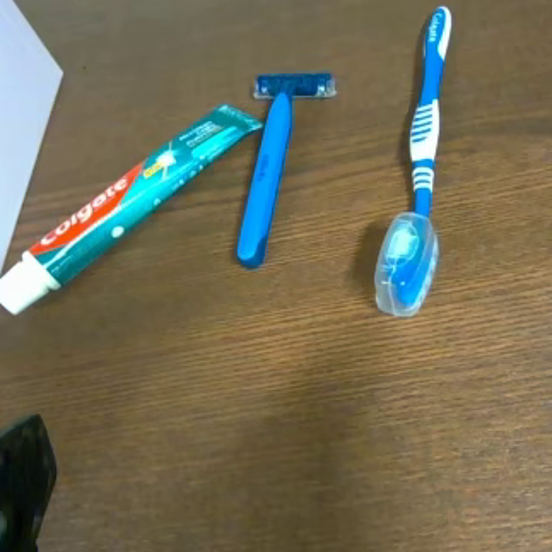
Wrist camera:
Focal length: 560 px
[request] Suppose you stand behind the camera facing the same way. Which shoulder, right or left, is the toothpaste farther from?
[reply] right
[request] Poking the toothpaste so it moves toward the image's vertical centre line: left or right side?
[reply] left
